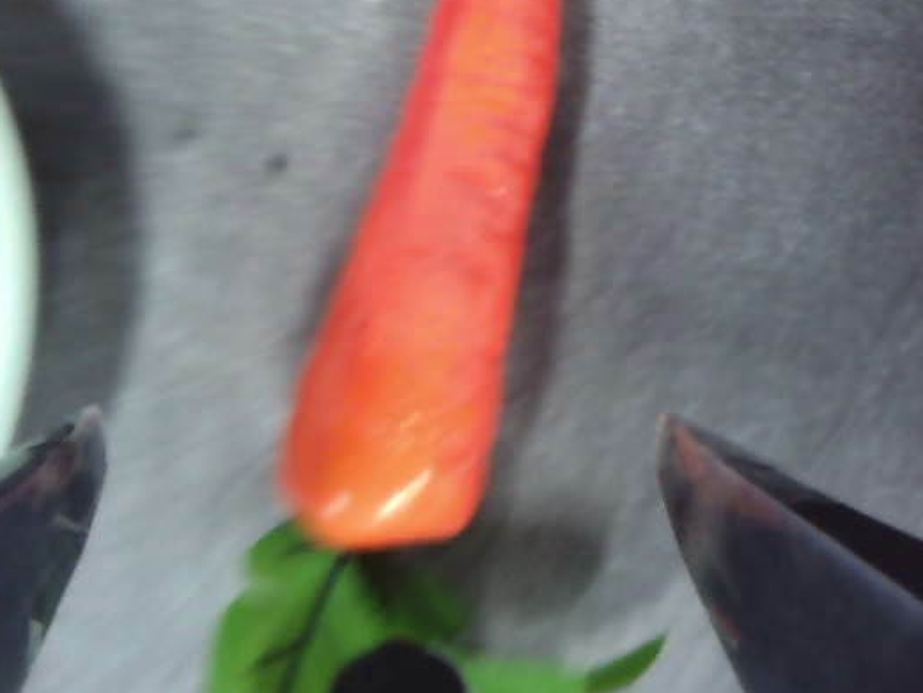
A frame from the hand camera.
The gripper's remaining advance to be level with the carrot at (x=436, y=270) is 2.0cm.
The sideways correction needed to align the end effector with the carrot at (x=436, y=270) is 0.9cm right.
